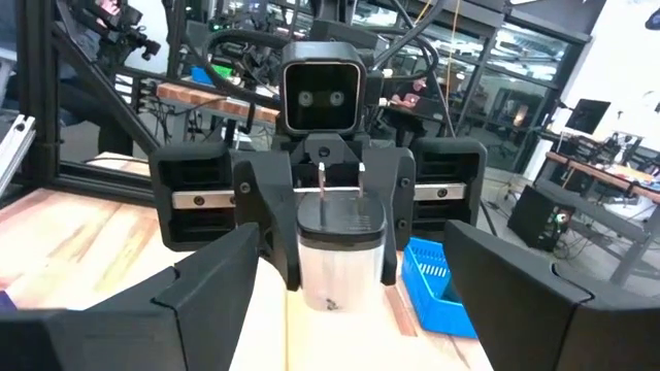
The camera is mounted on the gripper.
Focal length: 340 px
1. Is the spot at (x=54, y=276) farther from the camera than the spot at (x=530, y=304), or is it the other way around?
The spot at (x=54, y=276)
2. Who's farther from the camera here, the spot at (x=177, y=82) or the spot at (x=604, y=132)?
The spot at (x=604, y=132)
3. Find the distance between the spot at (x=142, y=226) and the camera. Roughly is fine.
48 centimeters
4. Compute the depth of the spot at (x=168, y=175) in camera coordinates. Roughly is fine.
18 centimeters
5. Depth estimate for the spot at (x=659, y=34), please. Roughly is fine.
428 centimeters
